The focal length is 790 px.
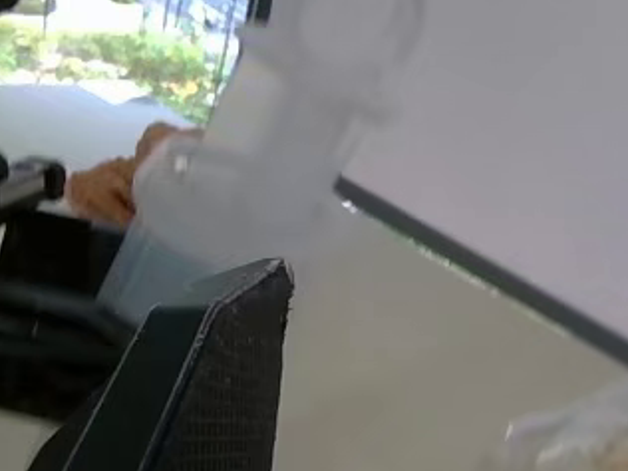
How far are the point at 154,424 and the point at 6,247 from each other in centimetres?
15.1

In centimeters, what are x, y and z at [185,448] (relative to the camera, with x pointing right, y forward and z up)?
(-1.1, 6.8, -1.8)

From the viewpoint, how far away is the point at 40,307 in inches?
6.80

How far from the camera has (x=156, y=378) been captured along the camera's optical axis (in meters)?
0.072

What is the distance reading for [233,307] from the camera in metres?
0.083

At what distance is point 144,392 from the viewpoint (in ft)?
0.232

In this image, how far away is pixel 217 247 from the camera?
0.549 ft

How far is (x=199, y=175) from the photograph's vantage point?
16.5cm

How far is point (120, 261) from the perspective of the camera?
0.599ft

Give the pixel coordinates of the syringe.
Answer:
[251, 159]

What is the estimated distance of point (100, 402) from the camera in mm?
71

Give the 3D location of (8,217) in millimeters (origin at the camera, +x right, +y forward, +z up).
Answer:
(-72, 199, 4)
